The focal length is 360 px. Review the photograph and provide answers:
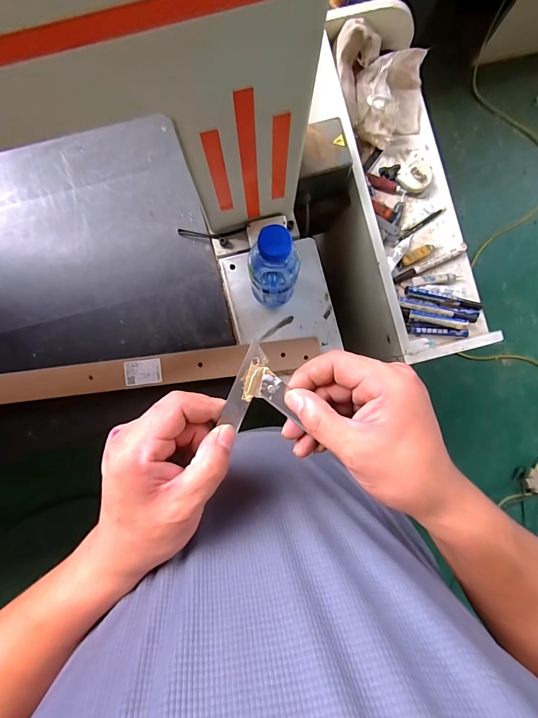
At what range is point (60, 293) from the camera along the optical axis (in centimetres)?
62.1

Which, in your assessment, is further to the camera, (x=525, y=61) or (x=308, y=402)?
(x=525, y=61)

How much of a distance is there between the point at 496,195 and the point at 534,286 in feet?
1.303

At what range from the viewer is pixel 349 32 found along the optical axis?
642 mm

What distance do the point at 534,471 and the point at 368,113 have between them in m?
1.382

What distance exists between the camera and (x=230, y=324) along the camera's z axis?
0.626 metres

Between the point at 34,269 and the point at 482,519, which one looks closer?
the point at 482,519

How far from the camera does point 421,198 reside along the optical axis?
76.8cm

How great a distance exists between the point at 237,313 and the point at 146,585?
1.430ft

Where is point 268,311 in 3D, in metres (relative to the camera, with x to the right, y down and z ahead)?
(-0.001, -0.081, 0.611)

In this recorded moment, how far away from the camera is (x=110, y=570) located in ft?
0.779

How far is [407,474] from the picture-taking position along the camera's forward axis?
0.726 feet

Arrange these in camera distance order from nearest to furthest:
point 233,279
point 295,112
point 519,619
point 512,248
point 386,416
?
point 386,416, point 519,619, point 295,112, point 233,279, point 512,248

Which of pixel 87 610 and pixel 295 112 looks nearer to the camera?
pixel 87 610

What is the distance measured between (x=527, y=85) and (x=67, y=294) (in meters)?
2.024

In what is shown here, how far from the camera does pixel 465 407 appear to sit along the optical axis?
140.0cm

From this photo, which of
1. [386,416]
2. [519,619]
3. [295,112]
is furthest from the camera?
[295,112]

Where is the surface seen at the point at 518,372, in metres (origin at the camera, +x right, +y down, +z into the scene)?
(0.963, 0.050, 1.389)

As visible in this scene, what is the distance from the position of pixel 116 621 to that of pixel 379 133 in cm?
86.7

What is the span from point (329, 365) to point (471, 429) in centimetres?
140.5

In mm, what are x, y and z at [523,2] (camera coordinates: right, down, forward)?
(891, -1248, 1264)

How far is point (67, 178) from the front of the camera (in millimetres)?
630

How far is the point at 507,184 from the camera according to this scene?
1454mm
